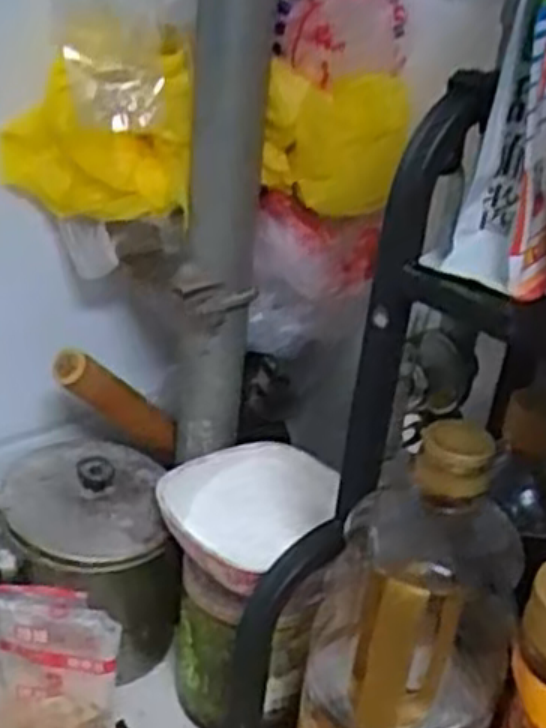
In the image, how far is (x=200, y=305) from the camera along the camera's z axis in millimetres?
600

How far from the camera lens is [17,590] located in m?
0.621

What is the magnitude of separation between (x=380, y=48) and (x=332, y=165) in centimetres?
7.3

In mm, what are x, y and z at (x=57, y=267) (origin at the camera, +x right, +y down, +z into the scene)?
(-147, -64, 692)

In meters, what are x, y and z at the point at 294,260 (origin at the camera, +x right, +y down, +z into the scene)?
(0.013, -0.062, 0.629)

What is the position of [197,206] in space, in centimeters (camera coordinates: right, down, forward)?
(-4.6, -9.3, 61.8)

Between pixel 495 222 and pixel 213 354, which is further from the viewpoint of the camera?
pixel 213 354

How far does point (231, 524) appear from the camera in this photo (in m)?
0.659

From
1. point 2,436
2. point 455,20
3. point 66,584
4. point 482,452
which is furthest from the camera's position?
point 2,436

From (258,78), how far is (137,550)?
0.290 metres

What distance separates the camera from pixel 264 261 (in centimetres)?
62.0

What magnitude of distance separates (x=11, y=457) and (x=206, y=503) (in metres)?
0.157

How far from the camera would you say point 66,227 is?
656 millimetres

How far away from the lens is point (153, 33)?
1.892 ft

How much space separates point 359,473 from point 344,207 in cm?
18.4

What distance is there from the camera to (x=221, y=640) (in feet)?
1.968

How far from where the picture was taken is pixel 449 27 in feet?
1.837

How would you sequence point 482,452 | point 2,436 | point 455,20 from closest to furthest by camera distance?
point 482,452, point 455,20, point 2,436

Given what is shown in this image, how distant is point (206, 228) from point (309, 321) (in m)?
0.109

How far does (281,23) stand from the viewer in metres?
0.558

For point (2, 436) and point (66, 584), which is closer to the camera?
point (66, 584)

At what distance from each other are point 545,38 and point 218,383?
0.319 m

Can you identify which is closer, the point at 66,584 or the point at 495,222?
the point at 495,222
